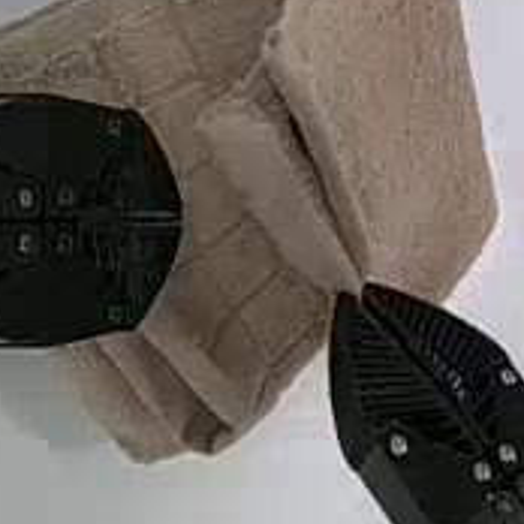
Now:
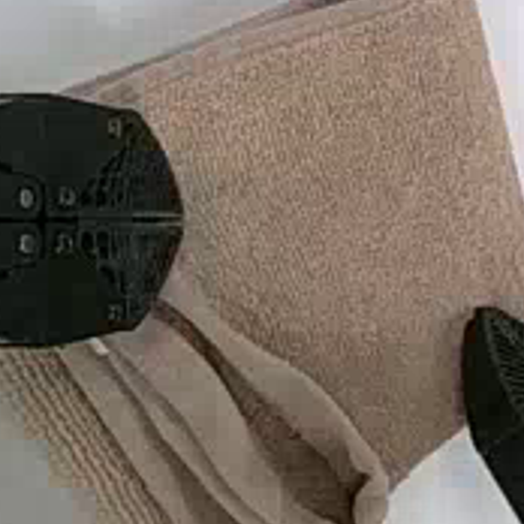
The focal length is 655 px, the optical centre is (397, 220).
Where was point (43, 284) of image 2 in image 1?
on the gripper
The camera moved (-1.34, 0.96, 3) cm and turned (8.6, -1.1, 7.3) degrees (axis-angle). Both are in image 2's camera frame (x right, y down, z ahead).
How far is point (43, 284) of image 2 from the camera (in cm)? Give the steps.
Match in image 1: it moves with the camera, so can't triangulate
Depth ≈ 13.7 cm
